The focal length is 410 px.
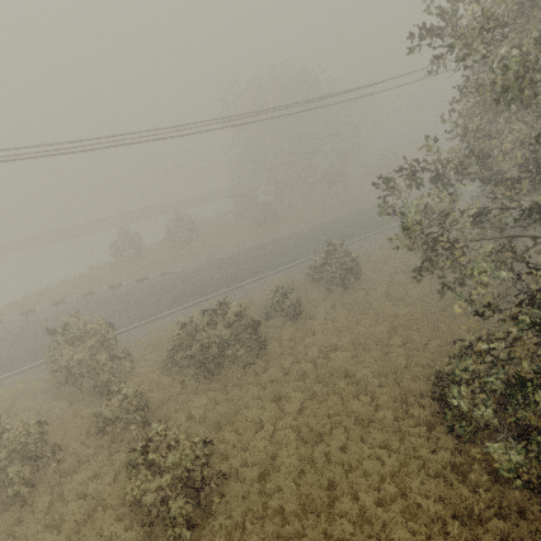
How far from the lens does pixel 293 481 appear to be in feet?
41.7

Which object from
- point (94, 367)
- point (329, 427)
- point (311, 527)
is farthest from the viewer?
point (94, 367)

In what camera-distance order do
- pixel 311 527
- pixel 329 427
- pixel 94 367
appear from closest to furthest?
pixel 311 527, pixel 329 427, pixel 94 367

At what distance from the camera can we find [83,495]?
13.3 metres

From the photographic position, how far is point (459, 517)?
10959 millimetres

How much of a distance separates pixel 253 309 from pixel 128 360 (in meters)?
7.43

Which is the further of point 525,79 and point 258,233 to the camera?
point 258,233

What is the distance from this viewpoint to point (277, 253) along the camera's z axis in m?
32.8

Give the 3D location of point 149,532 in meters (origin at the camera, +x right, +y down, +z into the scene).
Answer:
(-3.59, 7.72, 11.80)

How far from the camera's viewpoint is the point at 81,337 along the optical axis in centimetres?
1830

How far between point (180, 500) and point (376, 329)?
12.0 metres

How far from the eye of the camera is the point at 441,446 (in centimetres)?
1293

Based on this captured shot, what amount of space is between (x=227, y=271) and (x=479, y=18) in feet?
80.2

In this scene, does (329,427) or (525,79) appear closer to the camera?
(525,79)

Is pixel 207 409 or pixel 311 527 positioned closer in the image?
pixel 311 527

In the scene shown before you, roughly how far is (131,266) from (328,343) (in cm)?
2352

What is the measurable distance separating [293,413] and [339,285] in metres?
10.6

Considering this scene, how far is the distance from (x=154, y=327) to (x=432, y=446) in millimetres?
16688

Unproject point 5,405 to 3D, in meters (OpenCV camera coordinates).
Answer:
(-12.15, 6.20, 18.22)

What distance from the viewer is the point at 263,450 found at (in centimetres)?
1369
